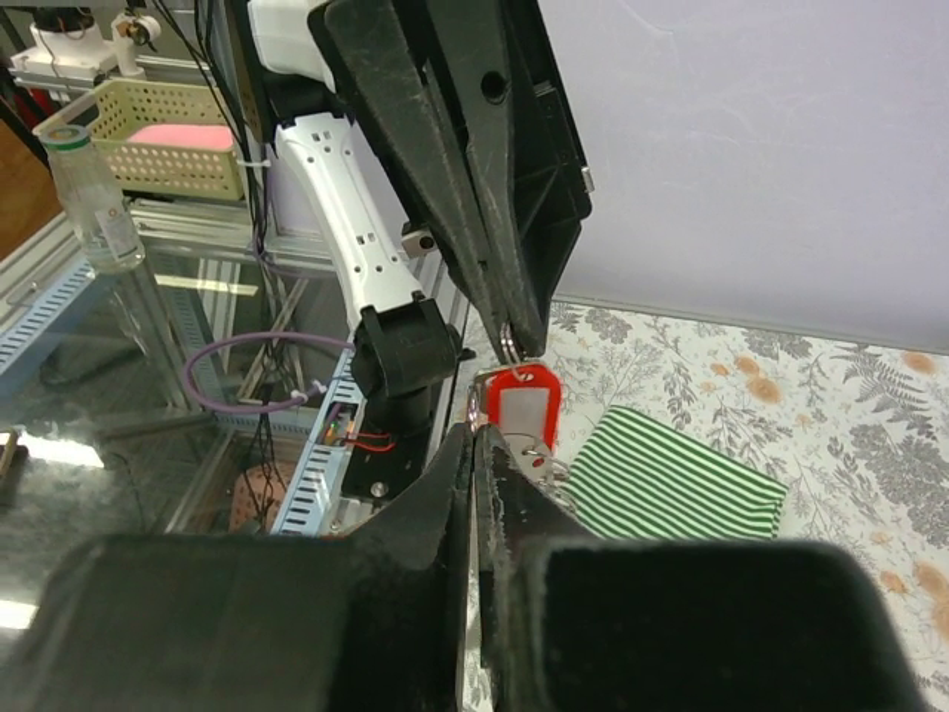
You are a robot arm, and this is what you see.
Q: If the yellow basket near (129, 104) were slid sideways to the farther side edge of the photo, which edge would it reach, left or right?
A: Right.
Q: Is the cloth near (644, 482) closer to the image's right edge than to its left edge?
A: Yes.
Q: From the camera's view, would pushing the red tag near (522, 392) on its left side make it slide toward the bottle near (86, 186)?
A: No.
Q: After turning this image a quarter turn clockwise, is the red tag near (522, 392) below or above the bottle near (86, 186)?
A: Below.
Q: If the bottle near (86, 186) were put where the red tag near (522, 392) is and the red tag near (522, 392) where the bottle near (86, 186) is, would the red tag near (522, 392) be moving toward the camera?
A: No.
